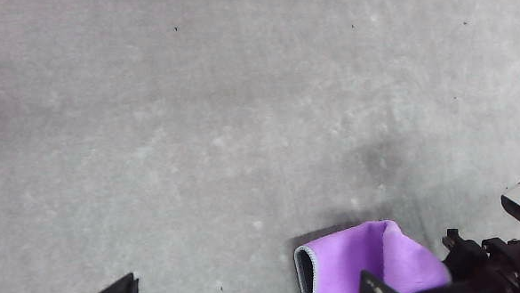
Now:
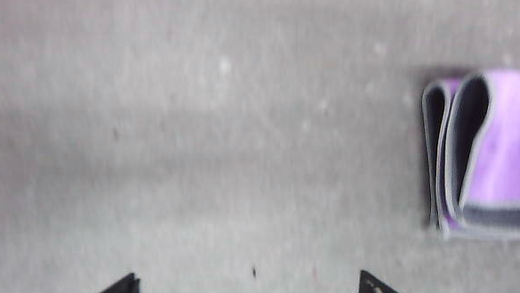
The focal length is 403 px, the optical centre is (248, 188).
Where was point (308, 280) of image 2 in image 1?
out of view
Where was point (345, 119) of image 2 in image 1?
[237, 289]
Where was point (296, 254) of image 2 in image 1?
out of view
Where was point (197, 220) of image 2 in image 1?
out of view
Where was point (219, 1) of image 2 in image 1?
[124, 224]
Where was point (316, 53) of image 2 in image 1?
[208, 243]
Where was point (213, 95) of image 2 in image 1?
out of view
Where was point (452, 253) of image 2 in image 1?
out of view
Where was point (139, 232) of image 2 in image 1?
out of view
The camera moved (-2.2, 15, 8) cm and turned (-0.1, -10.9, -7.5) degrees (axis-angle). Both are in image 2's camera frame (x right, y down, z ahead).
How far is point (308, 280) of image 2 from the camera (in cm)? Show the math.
In image 1: out of view, so can't triangulate
Estimated depth ≈ 28.0 cm
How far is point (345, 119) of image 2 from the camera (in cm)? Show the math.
In image 1: (237, 289)
Lens distortion: small
Without the rotation = (237, 289) rotated by (0.1, 10.9, 7.5) degrees = (301, 292)
Shift in y = 292 - 119 = 173 px
Pixels from centre = 292 - 188 = 104 px
Depth = (focal length * move down - pixels from centre * move ahead) / shift = (403 * 15 - 104 * 8) / 173 = (6045 - 832) / 173 = 5213 / 173 = 30.1 cm
